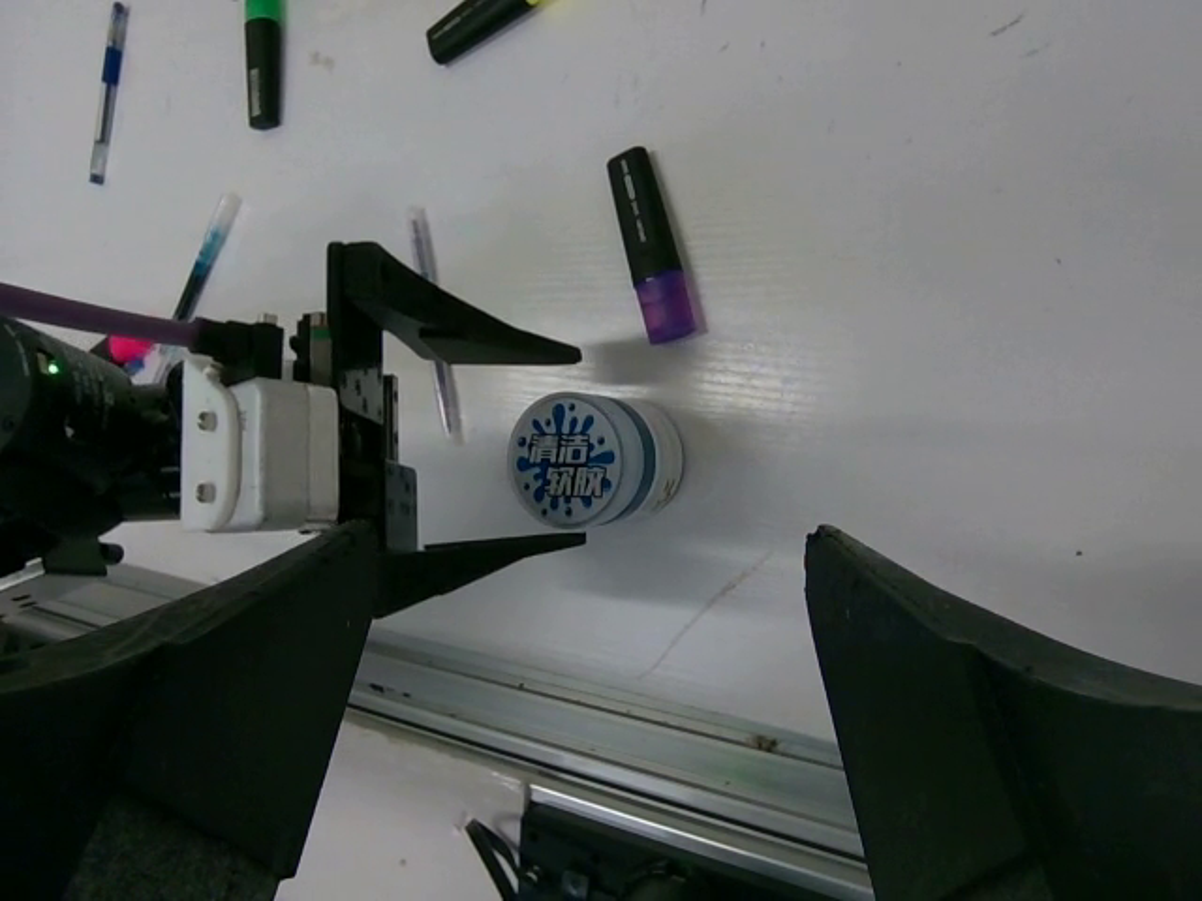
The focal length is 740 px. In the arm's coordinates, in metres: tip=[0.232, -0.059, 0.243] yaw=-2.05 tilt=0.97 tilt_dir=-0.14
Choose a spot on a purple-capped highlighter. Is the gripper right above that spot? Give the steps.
Purple-capped highlighter: pixel (662, 286)
Where the gripper would land: (820, 495)
Offset right in the picture ≈ -0.078 m
Offset up in the picture ≈ 0.106 m
Picture right, in the arm's axes = (cos(yaw), sin(yaw)) = (cos(-2.05), sin(-2.05)) = (-0.461, -0.887)
Picture up, in the arm's axes = (-sin(yaw), cos(yaw)) = (0.887, -0.461)
Move = offset right × picture right + offset up × picture up = -0.078 × (-0.461, -0.887) + 0.106 × (0.887, -0.461) = (0.130, 0.020) m
New position = tip + move = (0.232, -0.059) + (0.130, 0.020) = (0.362, -0.039) m
Distance to move = √(0.130² + 0.020²) = 0.132 m
Lined up (within 0.02 m)? 0.132 ≥ 0.02, so no
